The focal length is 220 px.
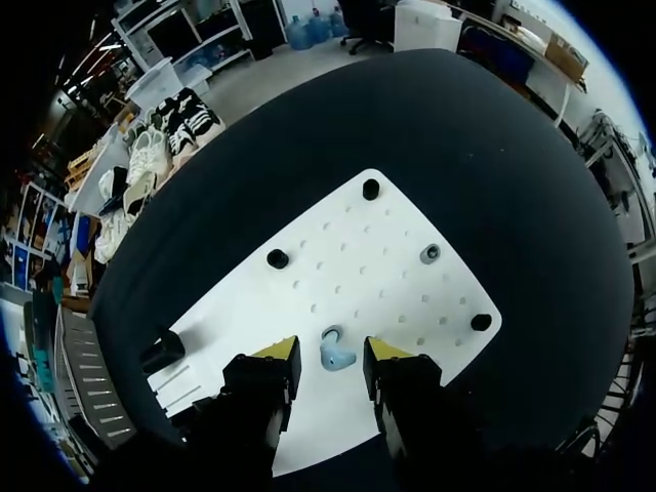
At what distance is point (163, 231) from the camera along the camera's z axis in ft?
0.596

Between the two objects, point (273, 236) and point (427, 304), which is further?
point (273, 236)

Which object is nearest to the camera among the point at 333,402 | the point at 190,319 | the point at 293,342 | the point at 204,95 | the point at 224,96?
the point at 293,342

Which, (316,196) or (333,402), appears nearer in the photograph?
(333,402)

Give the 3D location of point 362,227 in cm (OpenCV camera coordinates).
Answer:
(2.0, -2.1, 14.6)

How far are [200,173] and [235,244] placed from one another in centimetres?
11.0

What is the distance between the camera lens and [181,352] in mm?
130

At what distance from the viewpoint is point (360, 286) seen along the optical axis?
0.449 feet

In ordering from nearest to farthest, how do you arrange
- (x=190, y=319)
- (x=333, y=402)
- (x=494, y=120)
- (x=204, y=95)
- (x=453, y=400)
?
1. (x=453, y=400)
2. (x=333, y=402)
3. (x=190, y=319)
4. (x=494, y=120)
5. (x=204, y=95)

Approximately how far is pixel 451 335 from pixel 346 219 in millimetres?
108

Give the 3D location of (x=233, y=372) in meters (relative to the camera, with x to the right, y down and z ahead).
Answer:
(-0.042, 0.048, 0.075)

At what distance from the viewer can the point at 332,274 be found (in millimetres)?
141

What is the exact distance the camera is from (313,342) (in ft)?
0.432

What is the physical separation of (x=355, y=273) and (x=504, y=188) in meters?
0.167

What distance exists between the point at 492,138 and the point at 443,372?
0.238 m

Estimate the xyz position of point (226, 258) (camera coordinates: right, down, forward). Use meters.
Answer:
(-0.087, 0.001, 0.162)

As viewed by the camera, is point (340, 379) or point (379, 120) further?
point (379, 120)

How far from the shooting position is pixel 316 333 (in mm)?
133

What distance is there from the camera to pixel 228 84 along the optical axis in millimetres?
1552

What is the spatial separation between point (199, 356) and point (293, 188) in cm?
16.0

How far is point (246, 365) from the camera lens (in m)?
0.080

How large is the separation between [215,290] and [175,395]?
0.386 ft

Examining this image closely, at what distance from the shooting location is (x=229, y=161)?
7.51 inches
